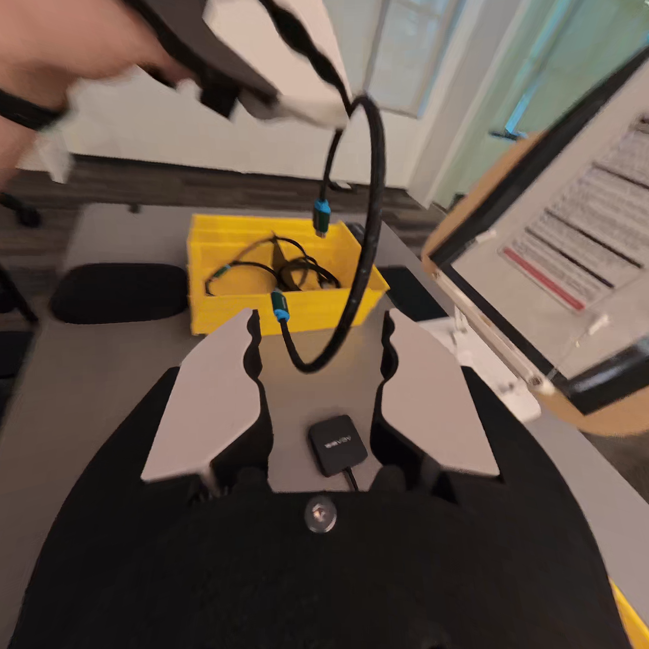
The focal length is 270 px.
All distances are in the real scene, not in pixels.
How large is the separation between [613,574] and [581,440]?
0.181 m

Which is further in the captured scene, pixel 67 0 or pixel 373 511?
pixel 67 0

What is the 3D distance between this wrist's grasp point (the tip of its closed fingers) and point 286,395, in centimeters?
26.5

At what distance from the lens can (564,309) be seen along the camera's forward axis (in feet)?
1.017

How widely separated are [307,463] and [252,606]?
1.028 feet

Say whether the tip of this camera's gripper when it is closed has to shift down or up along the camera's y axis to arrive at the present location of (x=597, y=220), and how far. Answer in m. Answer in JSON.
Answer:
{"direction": "up", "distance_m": 0.106}

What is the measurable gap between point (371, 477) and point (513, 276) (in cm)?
31.3

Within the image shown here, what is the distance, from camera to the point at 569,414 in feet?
0.968

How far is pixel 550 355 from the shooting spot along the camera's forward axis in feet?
1.022

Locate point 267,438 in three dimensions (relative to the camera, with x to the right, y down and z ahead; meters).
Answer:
(-0.016, 0.033, 0.079)

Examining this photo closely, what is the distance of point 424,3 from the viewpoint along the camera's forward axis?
2300 mm

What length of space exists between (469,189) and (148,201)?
3930 millimetres

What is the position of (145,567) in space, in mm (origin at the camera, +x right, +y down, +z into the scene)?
(-29, 39, 44)

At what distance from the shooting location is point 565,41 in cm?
295.1

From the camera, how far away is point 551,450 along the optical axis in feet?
1.368

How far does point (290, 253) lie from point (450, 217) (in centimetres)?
30.1

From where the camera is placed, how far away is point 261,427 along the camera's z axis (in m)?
0.072

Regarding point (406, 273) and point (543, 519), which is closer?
point (543, 519)

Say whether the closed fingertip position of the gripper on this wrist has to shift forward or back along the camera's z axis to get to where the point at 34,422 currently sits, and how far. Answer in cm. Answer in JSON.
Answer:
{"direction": "forward", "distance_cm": 15.0}

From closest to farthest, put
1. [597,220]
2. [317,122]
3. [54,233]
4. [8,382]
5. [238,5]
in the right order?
[238,5], [317,122], [597,220], [8,382], [54,233]

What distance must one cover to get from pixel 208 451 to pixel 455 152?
3.910m

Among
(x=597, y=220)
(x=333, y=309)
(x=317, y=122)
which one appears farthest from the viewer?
(x=333, y=309)

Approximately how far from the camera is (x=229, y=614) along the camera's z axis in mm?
39

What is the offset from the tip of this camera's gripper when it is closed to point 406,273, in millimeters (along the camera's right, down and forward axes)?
(205, -120, 532)

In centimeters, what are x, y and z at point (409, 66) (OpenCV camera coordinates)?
(80.7, -245.3, 258.4)

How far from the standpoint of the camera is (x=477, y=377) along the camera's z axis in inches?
3.39

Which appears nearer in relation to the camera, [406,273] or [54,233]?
[406,273]
